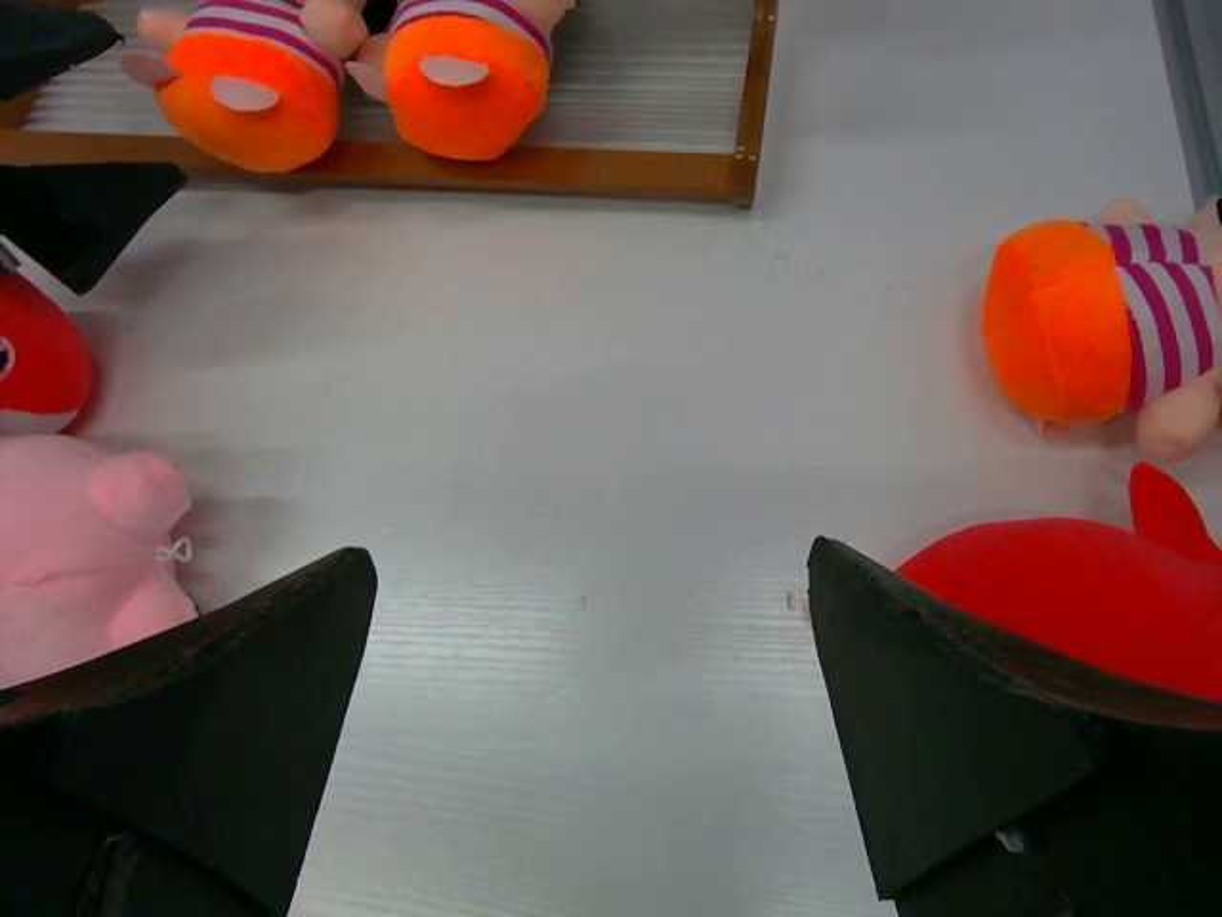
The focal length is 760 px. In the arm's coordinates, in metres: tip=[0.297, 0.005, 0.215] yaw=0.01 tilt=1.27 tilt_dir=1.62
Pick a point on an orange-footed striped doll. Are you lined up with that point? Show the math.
Orange-footed striped doll: at (1100, 306)
Spot straight below the gripper: (672, 678)
Error right in the image ≈ 0.174 m
Error up in the image ≈ 0.123 m
Image right, in the arm's axes = (cos(yaw), sin(yaw)) = (cos(0.01), sin(0.01)) = (1.000, 0.010)
Image up, in the arm's axes = (-sin(yaw), cos(yaw)) = (-0.010, 1.000)
Move = error right × image right + error up × image up = 0.174 × (1.000, 0.010) + 0.123 × (-0.010, 1.000) = (0.173, 0.125) m
Goal = tip + move = (0.297, 0.005) + (0.173, 0.125) = (0.470, 0.130) m
Length of the move = √(0.173² + 0.125²) = 0.213 m
Lined up (within 0.02 m)? 0.213 ≥ 0.02, so no
